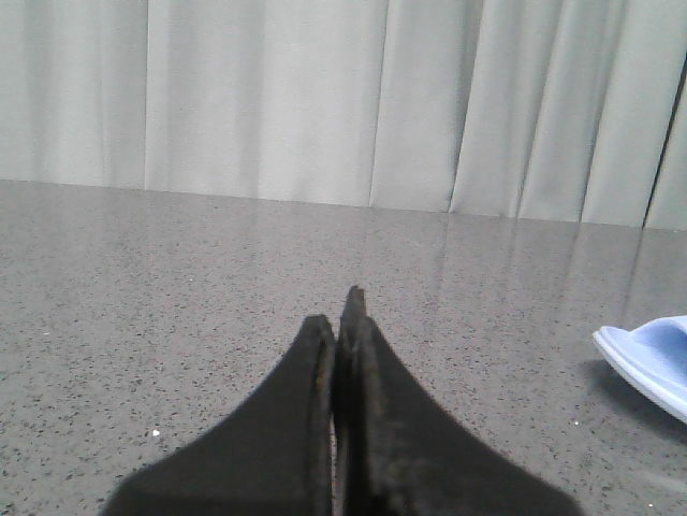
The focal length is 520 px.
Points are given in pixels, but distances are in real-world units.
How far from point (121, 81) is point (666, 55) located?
0.721m

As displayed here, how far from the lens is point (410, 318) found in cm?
41.0

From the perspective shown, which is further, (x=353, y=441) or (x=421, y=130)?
(x=421, y=130)

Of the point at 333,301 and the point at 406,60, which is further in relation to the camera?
the point at 406,60

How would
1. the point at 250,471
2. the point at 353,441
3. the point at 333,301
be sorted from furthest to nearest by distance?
the point at 333,301 → the point at 353,441 → the point at 250,471

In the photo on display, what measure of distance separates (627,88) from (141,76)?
2.137 feet

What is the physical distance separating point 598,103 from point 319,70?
0.390 m

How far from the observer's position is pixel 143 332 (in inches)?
13.94

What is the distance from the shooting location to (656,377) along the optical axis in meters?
0.291

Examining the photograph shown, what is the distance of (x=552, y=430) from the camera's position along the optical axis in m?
0.288

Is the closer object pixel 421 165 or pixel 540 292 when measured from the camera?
pixel 540 292

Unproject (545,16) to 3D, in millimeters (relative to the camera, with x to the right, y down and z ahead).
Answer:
(261, -281, 687)

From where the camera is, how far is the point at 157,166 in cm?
73.1

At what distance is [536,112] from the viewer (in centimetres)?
72.6

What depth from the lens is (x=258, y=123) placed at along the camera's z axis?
71.6 centimetres

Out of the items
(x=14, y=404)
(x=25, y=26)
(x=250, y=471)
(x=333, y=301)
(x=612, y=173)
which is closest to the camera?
(x=250, y=471)

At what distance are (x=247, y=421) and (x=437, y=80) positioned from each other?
0.684 metres

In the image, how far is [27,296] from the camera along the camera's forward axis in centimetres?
39.3

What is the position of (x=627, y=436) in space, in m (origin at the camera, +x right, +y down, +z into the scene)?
(0.153, 0.110, 0.287)

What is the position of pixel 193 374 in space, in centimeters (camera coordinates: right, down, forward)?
(-8.9, 8.3, 31.1)

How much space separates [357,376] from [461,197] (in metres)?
0.687

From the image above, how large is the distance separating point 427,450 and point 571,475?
229 mm

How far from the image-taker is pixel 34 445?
0.244m
